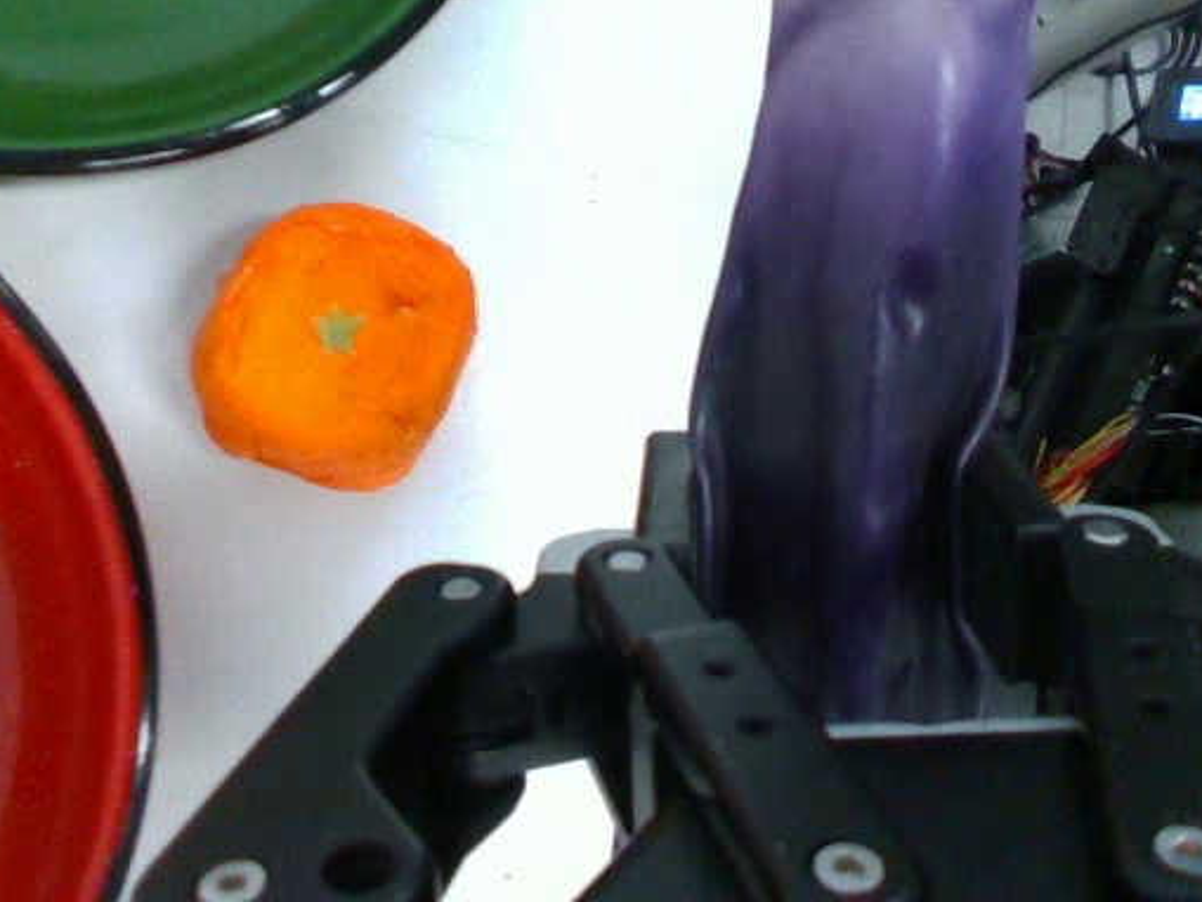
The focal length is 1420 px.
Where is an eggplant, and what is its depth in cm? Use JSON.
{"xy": [853, 357], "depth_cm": 16.2}
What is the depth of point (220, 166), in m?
0.336
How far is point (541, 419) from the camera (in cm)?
34.5
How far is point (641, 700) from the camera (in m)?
0.124
